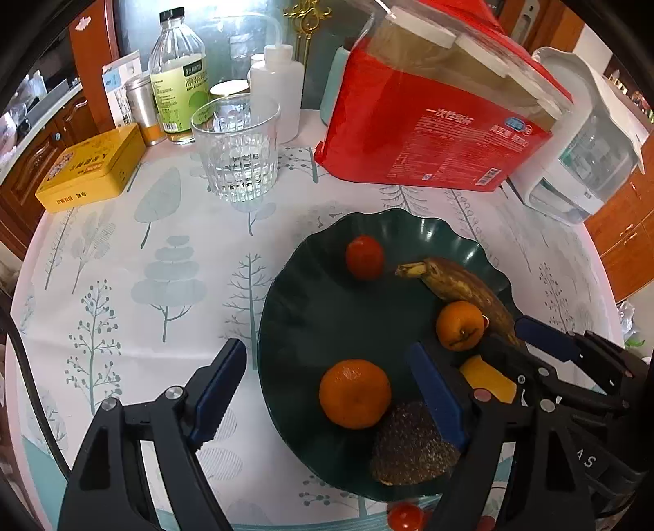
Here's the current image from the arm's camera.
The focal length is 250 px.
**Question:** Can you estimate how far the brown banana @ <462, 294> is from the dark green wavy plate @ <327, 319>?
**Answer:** 4.4 inches

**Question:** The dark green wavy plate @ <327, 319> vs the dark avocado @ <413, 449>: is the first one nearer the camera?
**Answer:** No

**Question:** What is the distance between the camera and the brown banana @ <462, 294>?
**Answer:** 7.3 inches

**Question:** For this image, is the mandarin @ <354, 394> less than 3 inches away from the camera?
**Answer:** No

